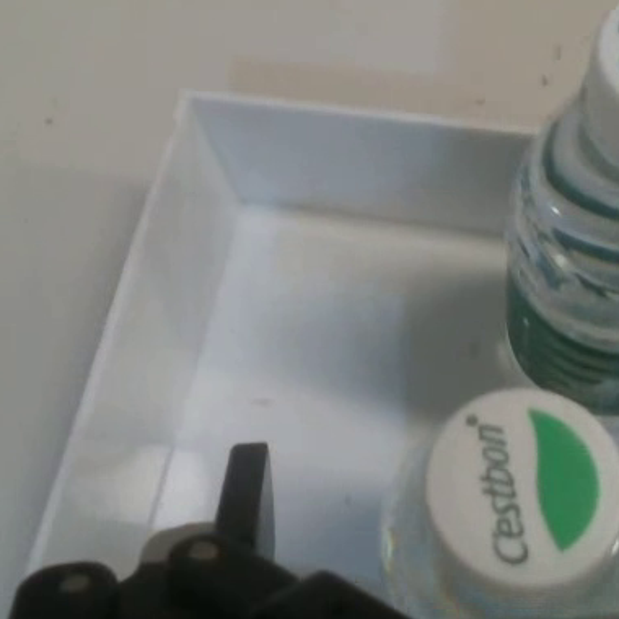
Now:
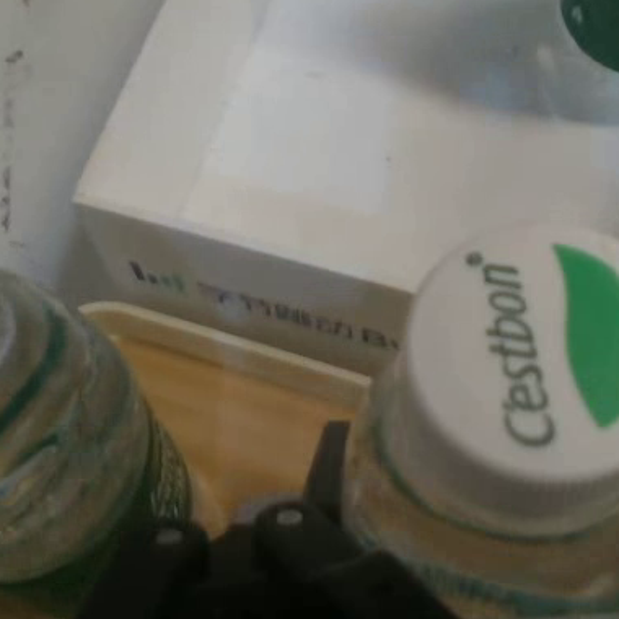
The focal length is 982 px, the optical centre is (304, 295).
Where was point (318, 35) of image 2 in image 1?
[264, 349]
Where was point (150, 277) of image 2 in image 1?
out of view
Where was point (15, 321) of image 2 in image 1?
out of view
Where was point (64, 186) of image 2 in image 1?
[16, 559]
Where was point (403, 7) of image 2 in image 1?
[351, 306]
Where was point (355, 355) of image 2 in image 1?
out of view
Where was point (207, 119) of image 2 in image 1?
[152, 482]
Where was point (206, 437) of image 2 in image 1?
out of view
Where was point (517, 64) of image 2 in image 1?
[478, 366]
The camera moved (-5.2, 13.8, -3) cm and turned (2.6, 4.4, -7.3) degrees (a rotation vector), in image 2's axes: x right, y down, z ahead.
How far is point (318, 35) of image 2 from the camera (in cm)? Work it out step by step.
Match in image 1: (264, 349)
Lens distortion: small
Corrected for the turn = (264, 349) rotated by (-2.6, -4.4, 7.3) degrees = (179, 384)
Disparity in y = 384 - 35 = 349 px
Pixels from centre = 384 - 295 = 89 px
Depth = (focal length * move down - pixels from centre * move ahead) / disparity = (982 * 13.8 - 89 * (-3)) / 349 = (13551.6 - (-267)) / 349 = 13818.6 / 349 = 39.6 cm
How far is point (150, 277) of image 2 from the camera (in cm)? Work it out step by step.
Match in image 1: out of view, so can't triangulate
Depth by eye ≈ 31.6 cm
